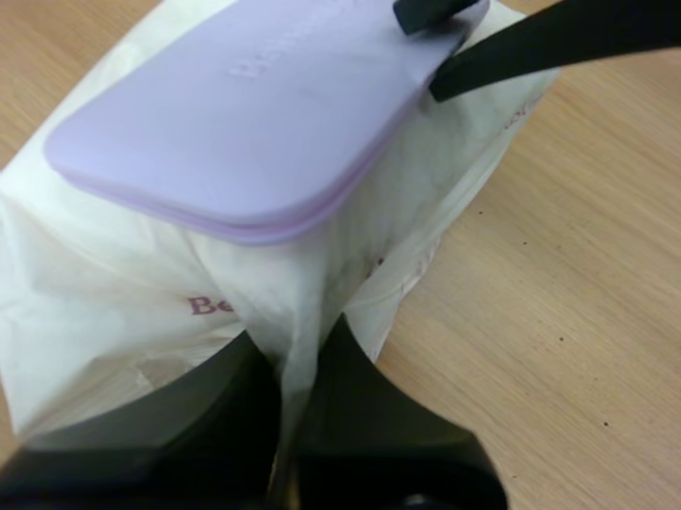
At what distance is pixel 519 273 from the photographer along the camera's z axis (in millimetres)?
174

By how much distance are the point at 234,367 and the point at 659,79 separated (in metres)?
0.298

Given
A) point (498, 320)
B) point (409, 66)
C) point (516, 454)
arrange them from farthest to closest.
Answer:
point (498, 320)
point (516, 454)
point (409, 66)

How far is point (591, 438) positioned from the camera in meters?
0.150

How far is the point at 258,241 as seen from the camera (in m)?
0.077

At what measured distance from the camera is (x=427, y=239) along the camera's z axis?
6.60 inches

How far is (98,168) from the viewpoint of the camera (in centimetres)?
7.8

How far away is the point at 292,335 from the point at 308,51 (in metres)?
0.062

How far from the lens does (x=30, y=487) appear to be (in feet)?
0.133

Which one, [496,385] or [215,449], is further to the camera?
[496,385]

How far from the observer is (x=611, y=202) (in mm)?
201

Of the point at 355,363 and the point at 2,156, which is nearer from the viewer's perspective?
the point at 355,363

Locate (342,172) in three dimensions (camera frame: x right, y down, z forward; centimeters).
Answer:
(-0.1, -1.5, 7.5)

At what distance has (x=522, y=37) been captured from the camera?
0.228 feet

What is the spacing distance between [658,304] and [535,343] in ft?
0.217

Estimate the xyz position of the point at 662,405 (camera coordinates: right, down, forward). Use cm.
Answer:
(12.3, 6.0, 16.0)

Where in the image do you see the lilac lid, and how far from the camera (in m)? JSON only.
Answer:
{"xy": [245, 118], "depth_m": 0.081}

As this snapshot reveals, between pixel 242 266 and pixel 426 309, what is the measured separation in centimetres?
9.0
